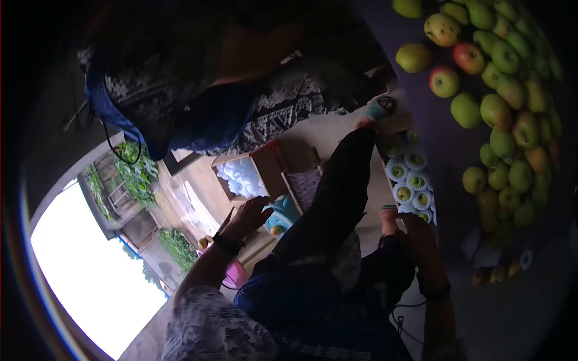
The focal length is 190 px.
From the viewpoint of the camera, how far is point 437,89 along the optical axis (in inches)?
9.54

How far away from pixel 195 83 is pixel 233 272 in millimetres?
1107

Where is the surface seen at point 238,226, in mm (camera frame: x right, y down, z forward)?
(-155, 90, 394)

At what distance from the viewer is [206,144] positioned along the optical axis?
1.459 ft

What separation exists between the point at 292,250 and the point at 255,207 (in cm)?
14.3

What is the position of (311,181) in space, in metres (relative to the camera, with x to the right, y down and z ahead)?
(0.021, -0.020, 0.752)

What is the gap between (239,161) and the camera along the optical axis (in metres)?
1.022

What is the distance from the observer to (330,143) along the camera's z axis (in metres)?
0.938

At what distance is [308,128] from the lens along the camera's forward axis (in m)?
0.939

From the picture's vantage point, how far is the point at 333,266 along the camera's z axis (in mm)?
345

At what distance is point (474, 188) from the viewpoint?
0.283 m

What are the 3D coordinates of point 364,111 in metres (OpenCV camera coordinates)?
(0.252, -0.325, 0.725)

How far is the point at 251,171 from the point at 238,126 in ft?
2.223

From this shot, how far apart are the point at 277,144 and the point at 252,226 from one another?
28.21 inches

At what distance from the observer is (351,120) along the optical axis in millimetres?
782

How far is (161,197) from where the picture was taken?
3.720 meters
